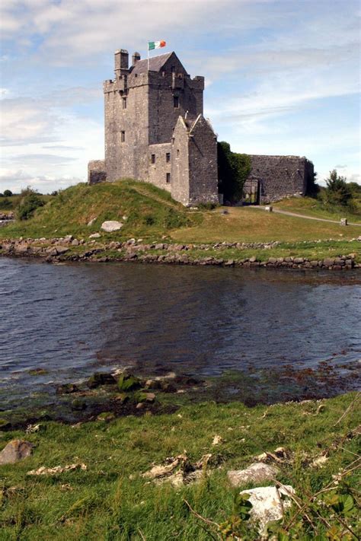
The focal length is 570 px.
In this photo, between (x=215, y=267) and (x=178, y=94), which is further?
(x=178, y=94)

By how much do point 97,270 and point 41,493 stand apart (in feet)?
111

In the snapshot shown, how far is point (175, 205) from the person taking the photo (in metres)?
57.2

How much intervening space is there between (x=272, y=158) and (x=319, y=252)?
25631 mm

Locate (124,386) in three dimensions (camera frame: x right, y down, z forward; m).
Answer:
(-1.64, 3.39, 16.78)

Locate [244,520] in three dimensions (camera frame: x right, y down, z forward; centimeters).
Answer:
(59, 232, 532)

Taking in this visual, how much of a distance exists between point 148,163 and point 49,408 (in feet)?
160

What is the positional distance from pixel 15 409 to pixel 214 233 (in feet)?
119

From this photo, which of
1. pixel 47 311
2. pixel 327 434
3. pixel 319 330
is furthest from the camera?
pixel 47 311

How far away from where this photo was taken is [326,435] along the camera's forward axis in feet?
37.3

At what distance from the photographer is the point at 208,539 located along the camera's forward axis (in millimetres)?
6418

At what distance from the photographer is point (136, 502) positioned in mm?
7895

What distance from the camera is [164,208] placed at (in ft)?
184

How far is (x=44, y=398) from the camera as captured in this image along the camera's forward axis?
1628 cm

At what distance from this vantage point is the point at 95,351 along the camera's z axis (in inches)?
842

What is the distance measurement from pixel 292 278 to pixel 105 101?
125ft

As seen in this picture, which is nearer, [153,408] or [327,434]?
[327,434]

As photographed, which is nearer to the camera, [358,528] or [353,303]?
[358,528]

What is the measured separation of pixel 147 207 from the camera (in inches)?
2218

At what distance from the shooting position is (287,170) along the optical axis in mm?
66125

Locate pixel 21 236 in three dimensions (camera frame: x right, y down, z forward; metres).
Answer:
(-16.18, -3.49, 58.41)

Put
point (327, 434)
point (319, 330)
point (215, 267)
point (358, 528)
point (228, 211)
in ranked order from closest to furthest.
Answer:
point (358, 528) → point (327, 434) → point (319, 330) → point (215, 267) → point (228, 211)

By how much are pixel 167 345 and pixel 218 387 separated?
5220 millimetres
